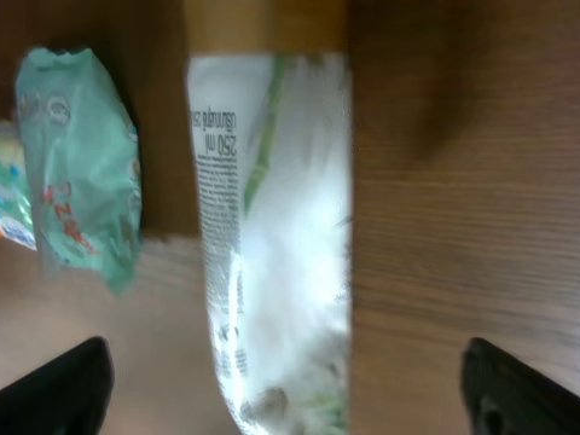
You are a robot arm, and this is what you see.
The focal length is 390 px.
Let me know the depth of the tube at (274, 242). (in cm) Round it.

About 10 centimeters.

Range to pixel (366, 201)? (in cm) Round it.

About 15 centimeters.

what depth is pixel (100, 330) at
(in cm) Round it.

About 30 centimeters.

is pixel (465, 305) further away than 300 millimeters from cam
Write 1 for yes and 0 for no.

0

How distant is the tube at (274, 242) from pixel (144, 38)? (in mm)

About 127 millimeters.

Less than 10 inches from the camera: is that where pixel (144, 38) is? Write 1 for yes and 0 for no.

1

